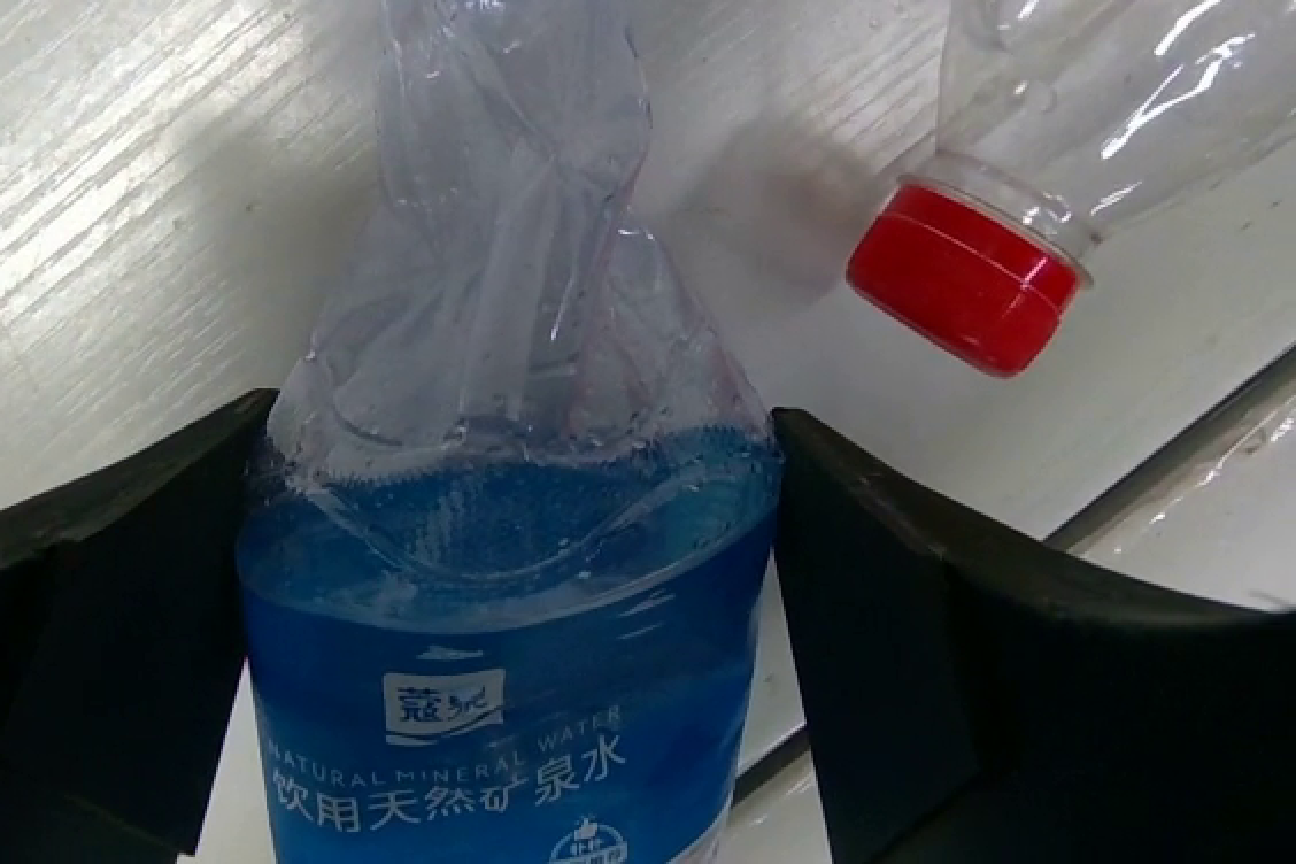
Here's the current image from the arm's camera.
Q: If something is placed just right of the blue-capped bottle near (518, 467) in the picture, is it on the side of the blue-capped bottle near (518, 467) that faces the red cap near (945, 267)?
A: yes
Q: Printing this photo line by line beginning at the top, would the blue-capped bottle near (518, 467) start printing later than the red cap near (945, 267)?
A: yes
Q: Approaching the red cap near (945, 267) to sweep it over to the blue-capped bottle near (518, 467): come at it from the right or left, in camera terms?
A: right
